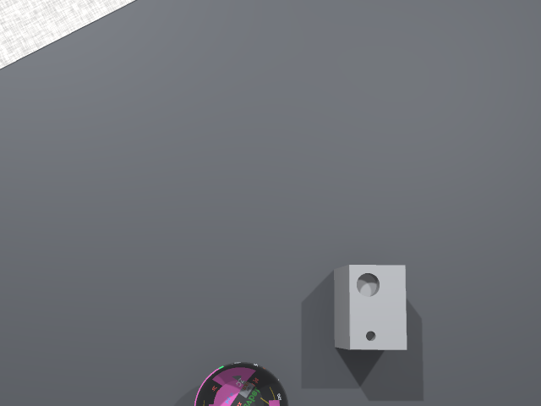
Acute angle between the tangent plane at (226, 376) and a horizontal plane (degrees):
55°
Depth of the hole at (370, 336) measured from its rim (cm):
1.1 centimeters
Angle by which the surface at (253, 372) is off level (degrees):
61°
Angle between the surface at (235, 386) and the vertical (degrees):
90°
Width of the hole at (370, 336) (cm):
0.9 centimeters
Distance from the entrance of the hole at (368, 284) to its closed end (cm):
1.3 centimeters
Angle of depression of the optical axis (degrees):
80°
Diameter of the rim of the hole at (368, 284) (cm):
2.2 centimeters
